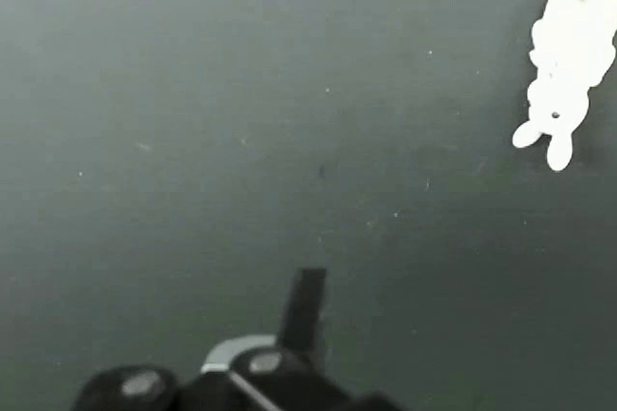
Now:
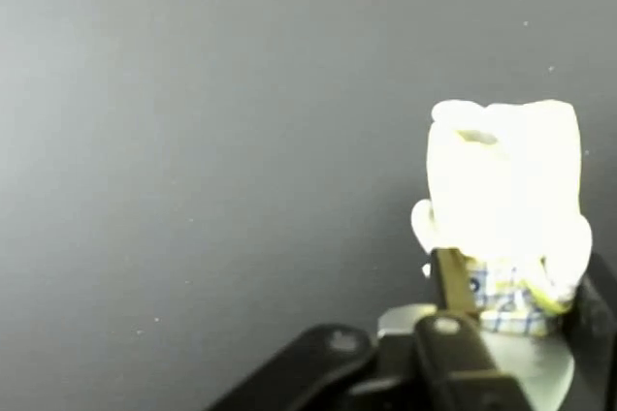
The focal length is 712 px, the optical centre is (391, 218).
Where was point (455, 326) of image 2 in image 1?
on the gripper
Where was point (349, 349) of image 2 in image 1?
on the gripper
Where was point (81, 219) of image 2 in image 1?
out of view
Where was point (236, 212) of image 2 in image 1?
out of view
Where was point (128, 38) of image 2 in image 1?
out of view
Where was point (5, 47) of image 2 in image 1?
out of view
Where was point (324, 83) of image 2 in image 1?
out of view
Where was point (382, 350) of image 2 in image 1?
on the gripper
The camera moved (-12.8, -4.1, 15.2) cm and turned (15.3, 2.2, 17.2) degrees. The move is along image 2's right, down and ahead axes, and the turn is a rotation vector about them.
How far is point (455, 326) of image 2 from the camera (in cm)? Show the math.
Same point in image 1: it moves with the camera, so can't triangulate
Estimated depth ~ 12.8 cm
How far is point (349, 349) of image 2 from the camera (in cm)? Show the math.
Same point in image 1: it moves with the camera, so can't triangulate
Estimated depth ~ 11.9 cm
